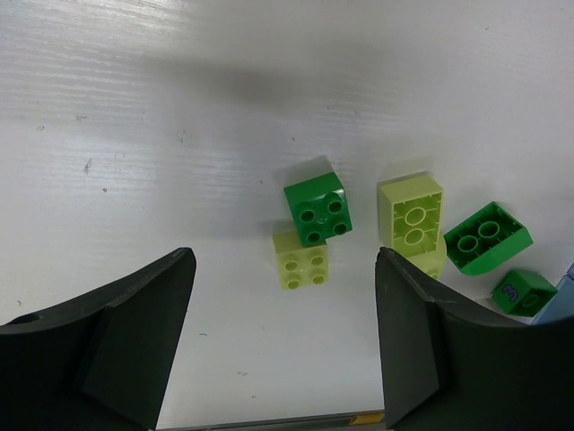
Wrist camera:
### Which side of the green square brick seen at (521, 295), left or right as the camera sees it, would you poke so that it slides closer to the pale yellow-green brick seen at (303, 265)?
right

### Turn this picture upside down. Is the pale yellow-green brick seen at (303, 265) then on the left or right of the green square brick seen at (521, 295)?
right

